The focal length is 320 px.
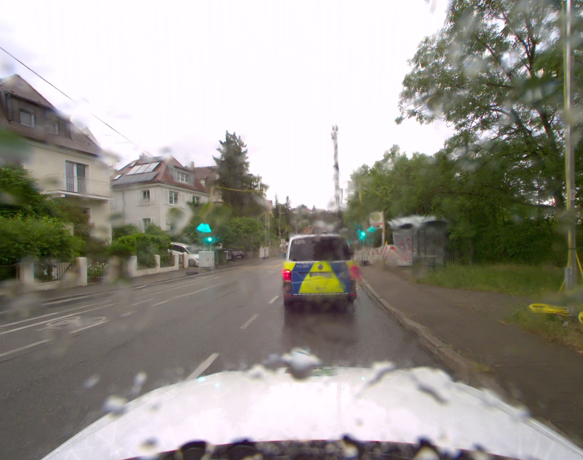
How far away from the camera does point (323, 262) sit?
762cm

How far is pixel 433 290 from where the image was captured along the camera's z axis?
980 cm

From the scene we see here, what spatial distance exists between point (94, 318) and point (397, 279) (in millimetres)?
10799

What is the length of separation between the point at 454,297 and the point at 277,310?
4.80 meters

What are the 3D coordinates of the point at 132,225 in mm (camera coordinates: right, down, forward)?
(-17299, -393, 35925)

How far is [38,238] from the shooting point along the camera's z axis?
1217cm

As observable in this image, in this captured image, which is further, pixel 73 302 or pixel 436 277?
pixel 436 277

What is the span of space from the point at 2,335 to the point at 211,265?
658 inches

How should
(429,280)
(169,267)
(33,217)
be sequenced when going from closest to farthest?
(429,280), (33,217), (169,267)

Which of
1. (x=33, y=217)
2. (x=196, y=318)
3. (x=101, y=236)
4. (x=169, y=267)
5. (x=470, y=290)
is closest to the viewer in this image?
(x=196, y=318)

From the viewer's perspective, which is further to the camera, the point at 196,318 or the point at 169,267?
the point at 169,267

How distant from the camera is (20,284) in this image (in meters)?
11.4

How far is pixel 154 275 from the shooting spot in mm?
18623

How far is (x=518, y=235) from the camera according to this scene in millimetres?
13966

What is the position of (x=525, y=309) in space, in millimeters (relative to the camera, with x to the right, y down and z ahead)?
(3619, 1218, 4696)

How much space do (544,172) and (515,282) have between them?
11.5 ft

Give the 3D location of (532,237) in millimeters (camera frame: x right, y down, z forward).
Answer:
(11480, 366, 14631)

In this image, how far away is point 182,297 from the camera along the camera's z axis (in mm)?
10291

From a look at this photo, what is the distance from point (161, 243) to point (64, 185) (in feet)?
22.5

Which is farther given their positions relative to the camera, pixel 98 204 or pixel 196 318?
pixel 98 204

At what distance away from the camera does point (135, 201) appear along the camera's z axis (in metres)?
35.8

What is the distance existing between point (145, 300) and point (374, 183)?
83.8 ft

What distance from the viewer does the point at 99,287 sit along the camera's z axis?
1347 cm
